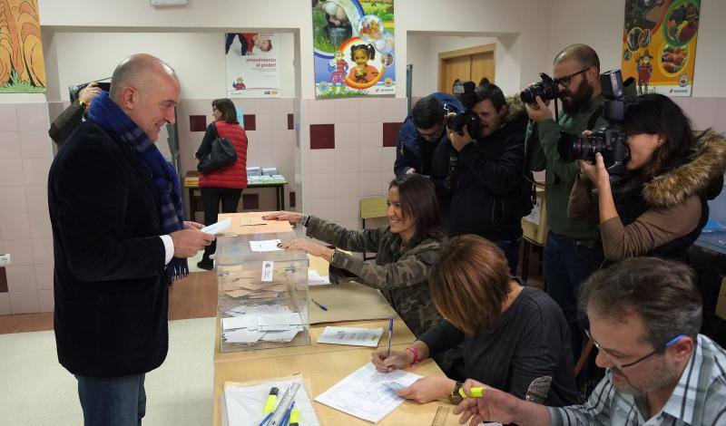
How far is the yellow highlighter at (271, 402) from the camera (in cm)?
157.3
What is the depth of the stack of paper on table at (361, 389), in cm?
165.3
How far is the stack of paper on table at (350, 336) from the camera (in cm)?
207.0
